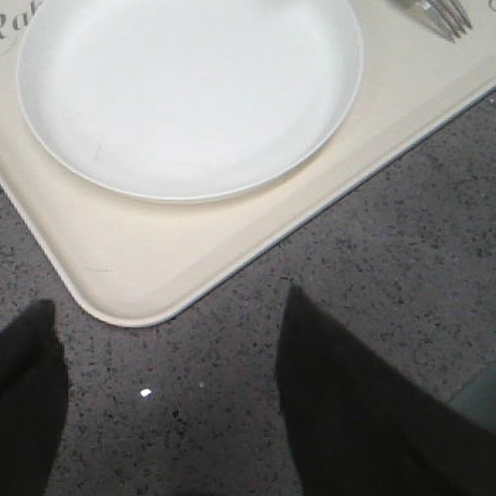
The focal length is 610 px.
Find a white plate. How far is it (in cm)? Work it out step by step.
Pixel: (191, 63)
Edge pixels: (17, 67), (361, 67)
Span in pixels = 361 − 17 = 344 px
True span ≈ 18.1 cm
Distance from the camera = focal length × true span / span in pixels = 610 × 18.1 / 344 = 32.1 cm
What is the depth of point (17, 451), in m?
0.090
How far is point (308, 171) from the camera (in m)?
0.302
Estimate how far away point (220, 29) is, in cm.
35.1
